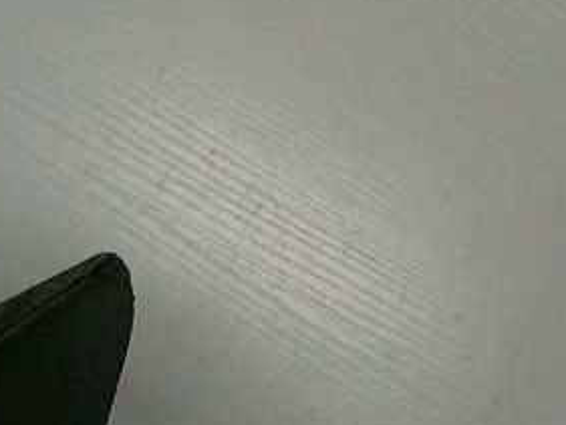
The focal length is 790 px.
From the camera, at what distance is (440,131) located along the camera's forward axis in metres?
0.377

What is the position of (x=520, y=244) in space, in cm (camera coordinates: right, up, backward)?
(11.8, -1.6, -38.2)

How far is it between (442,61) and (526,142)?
5.9 centimetres

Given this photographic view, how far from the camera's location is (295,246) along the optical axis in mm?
360

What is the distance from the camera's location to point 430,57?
14.86 inches

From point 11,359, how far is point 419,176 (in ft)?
0.944

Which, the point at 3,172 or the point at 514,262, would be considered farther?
the point at 514,262

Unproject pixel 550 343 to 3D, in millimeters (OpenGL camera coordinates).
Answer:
(134, -65, -383)

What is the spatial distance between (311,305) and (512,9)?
180mm

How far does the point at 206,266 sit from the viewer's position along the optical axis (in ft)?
1.154

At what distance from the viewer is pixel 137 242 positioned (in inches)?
13.64

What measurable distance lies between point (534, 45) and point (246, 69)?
149mm

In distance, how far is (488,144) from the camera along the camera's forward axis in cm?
38.2

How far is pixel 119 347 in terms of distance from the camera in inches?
5.89

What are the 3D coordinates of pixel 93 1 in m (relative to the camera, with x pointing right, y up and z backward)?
(-0.080, 0.091, -0.347)

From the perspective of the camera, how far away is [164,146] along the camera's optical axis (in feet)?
1.150

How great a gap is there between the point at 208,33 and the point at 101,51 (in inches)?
1.83

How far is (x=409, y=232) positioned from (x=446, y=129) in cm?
5.3

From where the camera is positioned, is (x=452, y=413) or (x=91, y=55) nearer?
(x=91, y=55)

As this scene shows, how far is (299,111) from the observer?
1.191 ft
